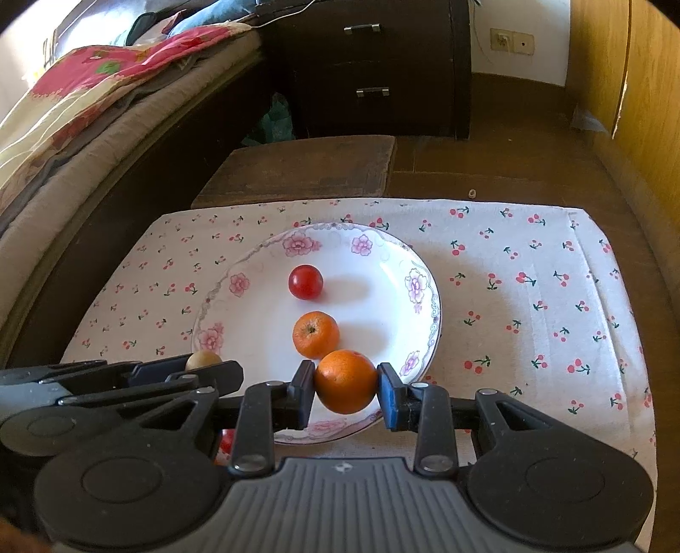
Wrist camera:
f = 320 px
### Tell me the distance from the viewpoint to the surface at 362,323.
About 23.7 centimeters.

### From this vantage point, how far off is the surface at 590,344?
About 18.7 centimeters.

### How far from the camera would you say the surface at 364,361 is?
About 13.5 centimeters.

